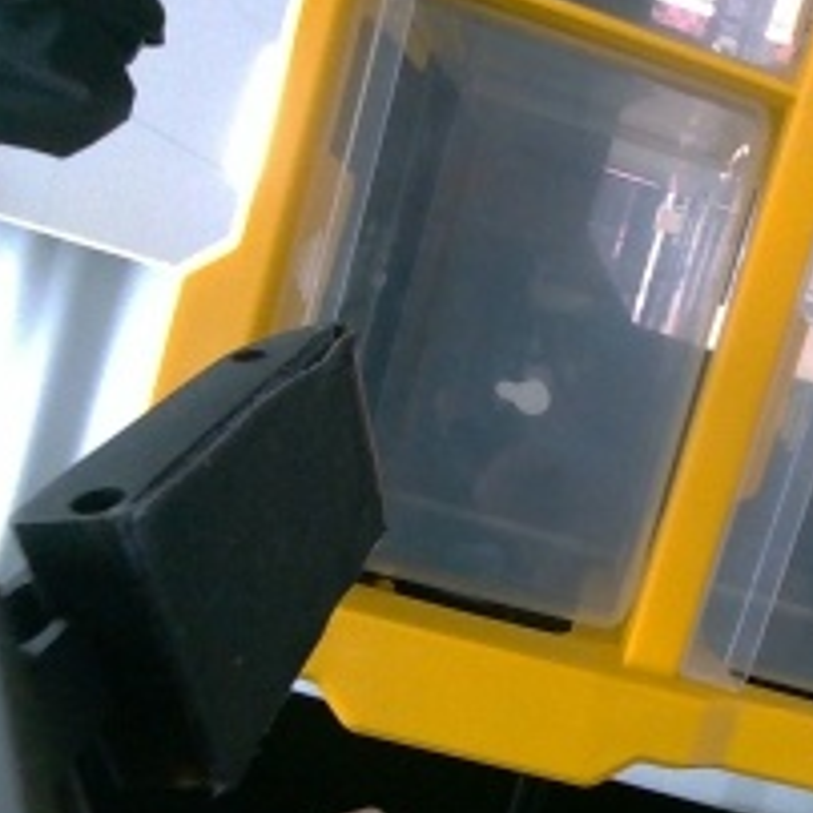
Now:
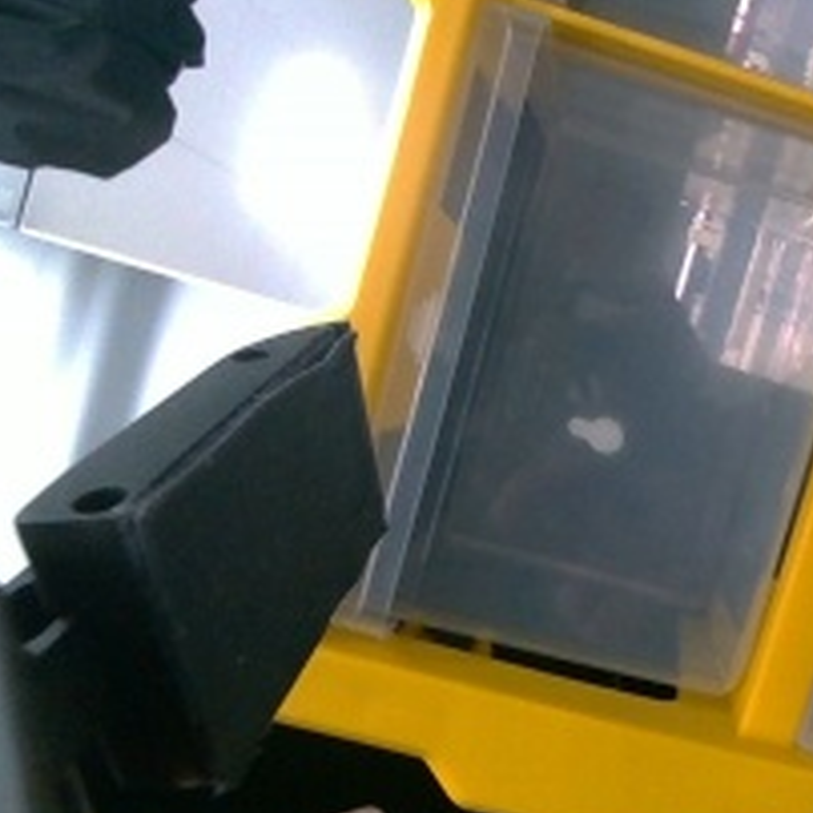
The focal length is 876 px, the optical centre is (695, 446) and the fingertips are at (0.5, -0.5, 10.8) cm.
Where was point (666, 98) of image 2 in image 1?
[556, 51]
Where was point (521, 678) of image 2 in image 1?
[423, 612]
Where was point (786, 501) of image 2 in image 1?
[670, 446]
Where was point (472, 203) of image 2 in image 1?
[356, 142]
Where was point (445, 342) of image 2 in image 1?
[334, 281]
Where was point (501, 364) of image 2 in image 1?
[400, 310]
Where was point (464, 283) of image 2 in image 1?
[349, 222]
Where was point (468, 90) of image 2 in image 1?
[356, 34]
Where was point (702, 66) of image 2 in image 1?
[588, 20]
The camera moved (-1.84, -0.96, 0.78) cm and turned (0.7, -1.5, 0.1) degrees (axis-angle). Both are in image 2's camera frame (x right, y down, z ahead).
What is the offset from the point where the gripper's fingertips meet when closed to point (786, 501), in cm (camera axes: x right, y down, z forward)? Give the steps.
In image 1: (670, 446)
Lens distortion: small
With the camera's turn undone = (670, 446) rotated by (-0.7, 1.5, -0.1) degrees = (693, 457)
Parallax in x = 693 - 786 = -93 px
Pixels from centre = 693 - 695 = -2 px
Depth = (focal length * move right - pixels from centre * move ahead) / parallax = (876 * (-1.84) - (-2) * 0.78) / (-93) = (-1611.84 - (-1.56)) / (-93) = -1610.28 / (-93) = 17.3 cm
Right of the camera = (x - centre x) * depth / focal length = (786 - 695) * 17.3 / 876 = 1.8 cm
Down from the camera = (y - centre y) * depth / focal length = (501 - 446) * 17.3 / 876 = 1.1 cm
Offset = (right, down, depth) - fingertips = (1.8, 1.1, 17.3) - (0.5, -0.5, 10.8) = (1.3, 1.6, 6.5) cm
Between the fingers? no
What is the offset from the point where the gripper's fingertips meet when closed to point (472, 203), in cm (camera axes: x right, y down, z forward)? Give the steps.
In image 1: (356, 142)
Lens distortion: small
With the camera's turn undone = (356, 142) rotated by (-0.7, 1.5, -0.1) degrees = (383, 157)
Parallax in x = 383 - 472 = -89 px
Pixels from centre = 383 - 695 = -312 px
Depth = (focal length * move right - pixels from centre * move ahead) / parallax = (876 * (-1.84) - (-312) * 0.78) / (-89) = (-1611.84 - (-243.36)) / (-89) = -1368.48 / (-89) = 15.4 cm
Right of the camera = (x - centre x) * depth / focal length = (472 - 695) * 15.4 / 876 = -3.9 cm
Down from the camera = (y - centre y) * depth / focal length = (203 - 446) * 15.4 / 876 = -4.3 cm
Offset = (right, down, depth) - fingertips = (-3.9, -4.3, 15.4) - (0.5, -0.5, 10.8) = (-4.4, -3.8, 4.6) cm
Between the fingers? no
